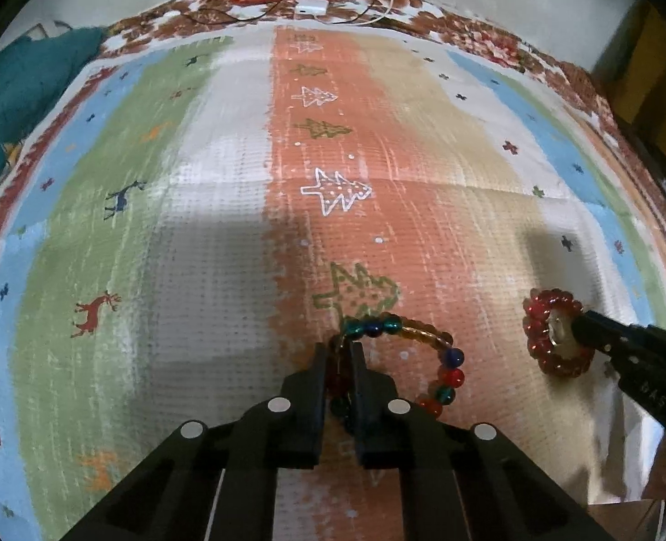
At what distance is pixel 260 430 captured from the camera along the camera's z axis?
2.52 inches

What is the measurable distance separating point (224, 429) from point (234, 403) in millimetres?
37

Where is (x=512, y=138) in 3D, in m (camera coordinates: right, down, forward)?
(0.201, -0.154, 0.245)

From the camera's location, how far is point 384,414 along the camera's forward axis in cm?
7.3

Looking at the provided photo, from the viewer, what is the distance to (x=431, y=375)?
118mm

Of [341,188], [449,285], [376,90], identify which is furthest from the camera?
[376,90]

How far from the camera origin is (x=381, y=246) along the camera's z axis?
0.149 metres

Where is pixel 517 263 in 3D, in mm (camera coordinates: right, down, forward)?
(122, -6, 158)

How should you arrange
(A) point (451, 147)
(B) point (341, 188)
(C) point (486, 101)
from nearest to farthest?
(B) point (341, 188)
(A) point (451, 147)
(C) point (486, 101)

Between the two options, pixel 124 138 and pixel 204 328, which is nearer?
pixel 204 328

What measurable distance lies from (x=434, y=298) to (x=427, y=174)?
0.097 m

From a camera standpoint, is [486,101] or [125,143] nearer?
[125,143]

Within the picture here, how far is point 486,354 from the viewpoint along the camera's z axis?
0.126m

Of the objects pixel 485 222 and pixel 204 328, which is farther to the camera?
pixel 485 222

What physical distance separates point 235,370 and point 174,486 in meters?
0.068

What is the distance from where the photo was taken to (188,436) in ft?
0.192

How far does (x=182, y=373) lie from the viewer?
10.4cm

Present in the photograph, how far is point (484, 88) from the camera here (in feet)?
1.041

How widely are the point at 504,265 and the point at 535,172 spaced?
15.3cm

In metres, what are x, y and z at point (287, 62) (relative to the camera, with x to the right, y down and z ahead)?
(-0.054, -0.245, 0.261)

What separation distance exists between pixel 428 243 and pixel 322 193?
6.8 cm

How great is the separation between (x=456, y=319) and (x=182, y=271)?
0.142 m

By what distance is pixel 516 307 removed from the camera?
0.142 metres
